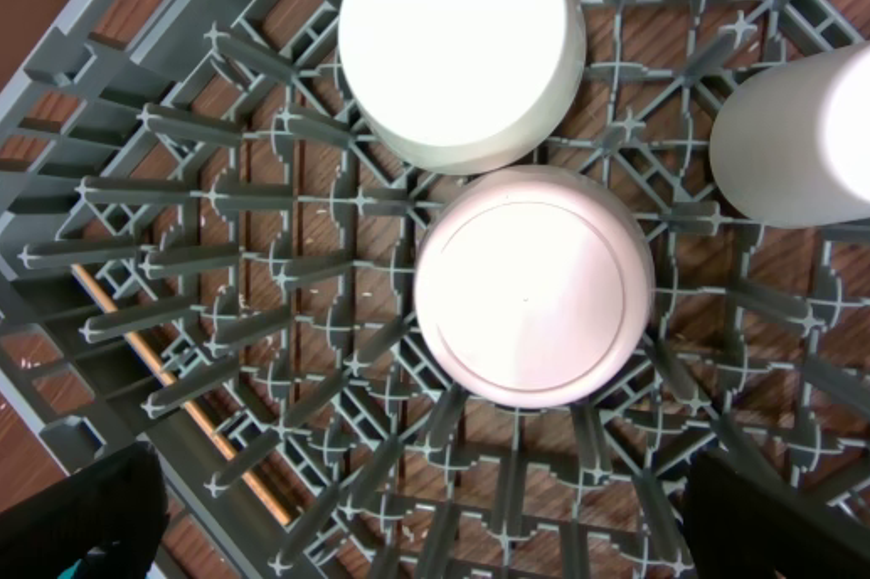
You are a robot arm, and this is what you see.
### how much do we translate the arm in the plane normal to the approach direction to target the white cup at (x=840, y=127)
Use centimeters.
Right 13.9 cm, then up 4.1 cm.

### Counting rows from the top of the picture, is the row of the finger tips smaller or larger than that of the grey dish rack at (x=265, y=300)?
Larger.

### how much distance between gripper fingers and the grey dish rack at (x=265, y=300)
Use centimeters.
28.5 cm.

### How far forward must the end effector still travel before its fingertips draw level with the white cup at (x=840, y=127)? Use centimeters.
11.4 cm.

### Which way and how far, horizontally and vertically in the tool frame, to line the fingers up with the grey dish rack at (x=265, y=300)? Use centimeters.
Left 10.5 cm, then down 9.4 cm.

